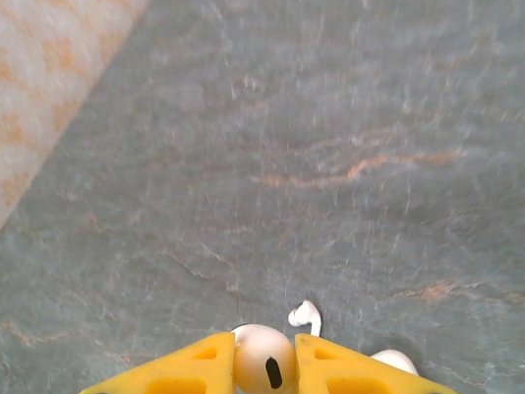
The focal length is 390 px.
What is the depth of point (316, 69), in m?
0.379
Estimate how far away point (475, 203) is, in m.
0.263
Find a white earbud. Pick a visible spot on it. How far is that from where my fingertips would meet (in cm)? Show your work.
Where the fingertips would meet: pixel (269, 352), depth ≈ 9.3 cm
White earbud: pixel (306, 314), depth ≈ 27.9 cm
Ahead = object depth - fingertip depth = 27.9 - 9.3 = 18.6 cm
Right of the fingertips ≈ 2.8 cm
Down from the fingertips ≈ 4.2 cm
Total distance = √(ahead² + right² + down²) = √(18.6² + 2.8² + 4.2²) = 19.3 cm
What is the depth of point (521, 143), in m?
0.264
